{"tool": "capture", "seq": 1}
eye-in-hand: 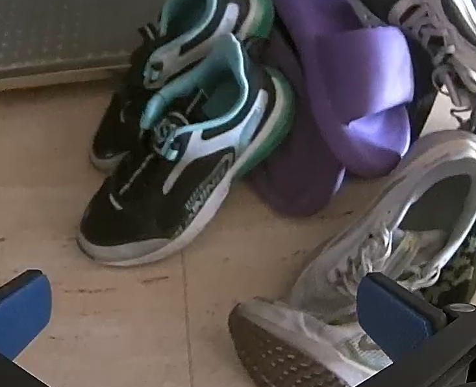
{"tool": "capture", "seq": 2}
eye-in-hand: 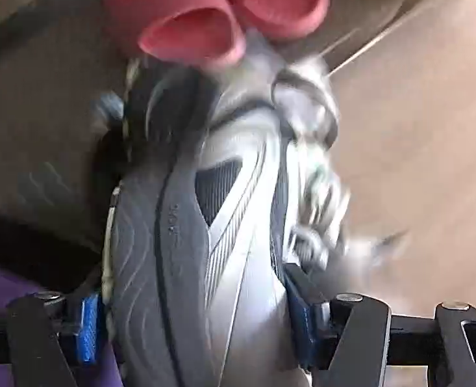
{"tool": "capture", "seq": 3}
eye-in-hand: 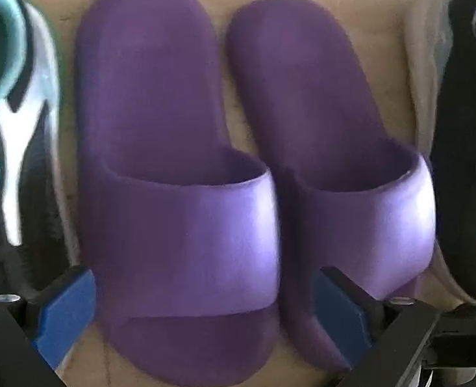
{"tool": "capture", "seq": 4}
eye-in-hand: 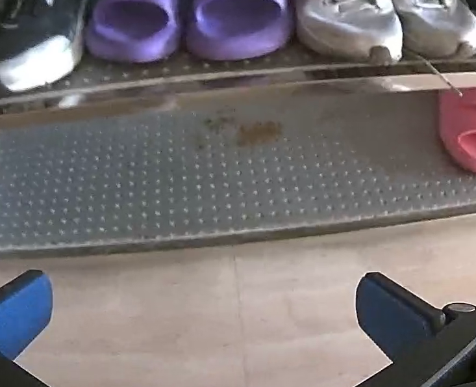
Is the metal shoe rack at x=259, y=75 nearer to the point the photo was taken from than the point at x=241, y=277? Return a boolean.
true
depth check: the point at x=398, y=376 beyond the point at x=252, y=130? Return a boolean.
false
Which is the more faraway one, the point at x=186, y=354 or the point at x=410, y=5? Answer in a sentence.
The point at x=186, y=354 is farther.
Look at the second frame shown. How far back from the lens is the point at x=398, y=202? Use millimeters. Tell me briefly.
Around 436 millimetres.
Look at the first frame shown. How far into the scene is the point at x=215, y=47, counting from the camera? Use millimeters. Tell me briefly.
Looks like 406 millimetres.
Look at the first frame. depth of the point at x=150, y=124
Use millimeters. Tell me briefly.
Estimated at 420 millimetres.
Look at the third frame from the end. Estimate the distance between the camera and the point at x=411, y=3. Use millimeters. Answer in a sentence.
The camera is 522 millimetres from the point at x=411, y=3.
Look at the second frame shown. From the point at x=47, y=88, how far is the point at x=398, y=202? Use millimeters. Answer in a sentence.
The distance is about 336 millimetres.
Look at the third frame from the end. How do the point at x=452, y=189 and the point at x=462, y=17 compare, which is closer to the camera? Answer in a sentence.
It's the point at x=452, y=189.
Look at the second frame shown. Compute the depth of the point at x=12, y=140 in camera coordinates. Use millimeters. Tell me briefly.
Approximately 384 millimetres.
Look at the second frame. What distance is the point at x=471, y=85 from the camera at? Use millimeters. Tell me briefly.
Depth: 488 millimetres.
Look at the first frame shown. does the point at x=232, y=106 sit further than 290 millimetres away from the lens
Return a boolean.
true
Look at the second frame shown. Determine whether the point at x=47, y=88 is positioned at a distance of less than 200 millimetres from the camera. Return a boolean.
false
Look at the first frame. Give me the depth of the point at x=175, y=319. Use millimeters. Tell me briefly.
Depth: 456 millimetres.
